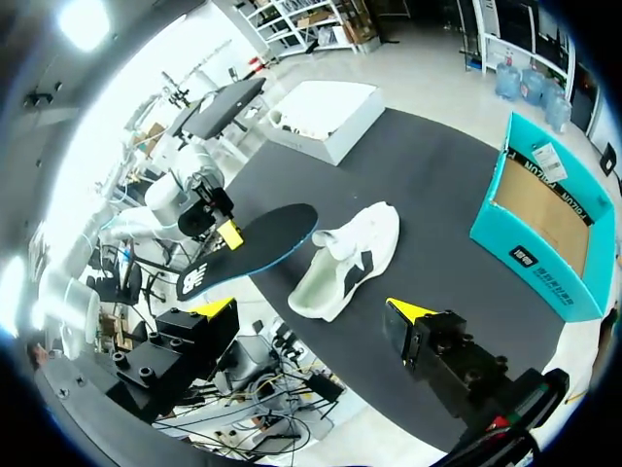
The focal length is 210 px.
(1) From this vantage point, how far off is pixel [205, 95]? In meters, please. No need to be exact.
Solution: 1.8 m
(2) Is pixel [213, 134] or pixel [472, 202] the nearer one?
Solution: pixel [472, 202]
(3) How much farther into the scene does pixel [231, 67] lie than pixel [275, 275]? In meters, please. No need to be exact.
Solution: 1.6 m
